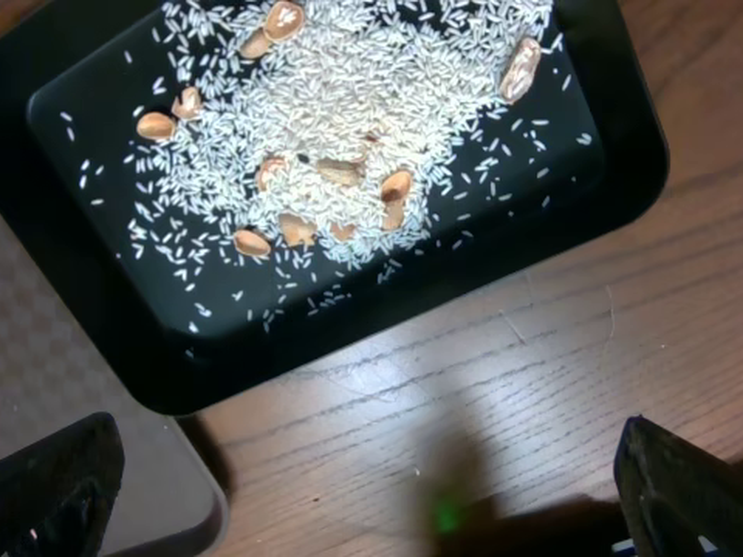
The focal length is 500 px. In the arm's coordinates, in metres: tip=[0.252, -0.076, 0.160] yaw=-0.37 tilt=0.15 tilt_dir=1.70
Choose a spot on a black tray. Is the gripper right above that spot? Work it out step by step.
Black tray: pixel (42, 75)
Spot straight below the gripper: (388, 248)
Offset right in the picture ≈ -0.167 m
Offset up in the picture ≈ 0.083 m
Picture right, in the arm's axes = (cos(yaw), sin(yaw)) = (cos(-0.37), sin(-0.37)) = (0.932, -0.362)
Picture up, in the arm's axes = (-sin(yaw), cos(yaw)) = (0.362, 0.932)
Move = offset right * picture right + offset up * picture up = -0.167 * (0.932, -0.362) + 0.083 * (0.362, 0.932) = (-0.126, 0.138) m
Goal = tip + move = (0.252, -0.076) + (-0.126, 0.138) = (0.126, 0.062) m
Distance to move = sqrt((-0.126)^2 + 0.138^2) = 0.187 m
Lined up (within 0.02 m)? 0.187 >= 0.02, so no
